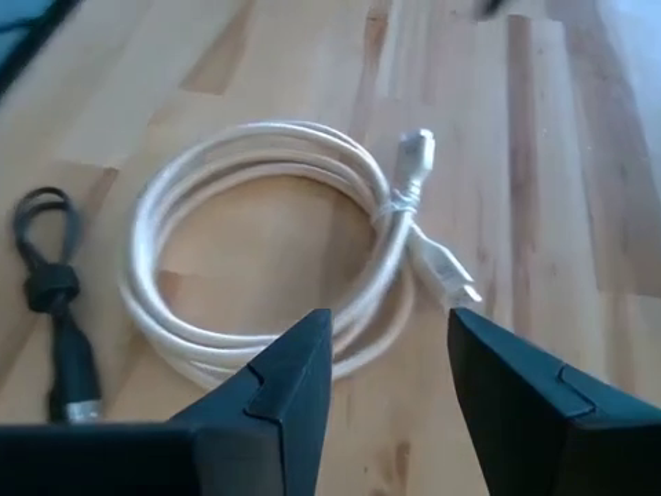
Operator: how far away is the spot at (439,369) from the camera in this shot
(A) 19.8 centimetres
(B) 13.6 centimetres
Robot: A
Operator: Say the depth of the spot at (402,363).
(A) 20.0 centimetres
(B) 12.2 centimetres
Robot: A
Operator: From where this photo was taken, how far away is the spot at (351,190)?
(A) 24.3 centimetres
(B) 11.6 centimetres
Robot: A
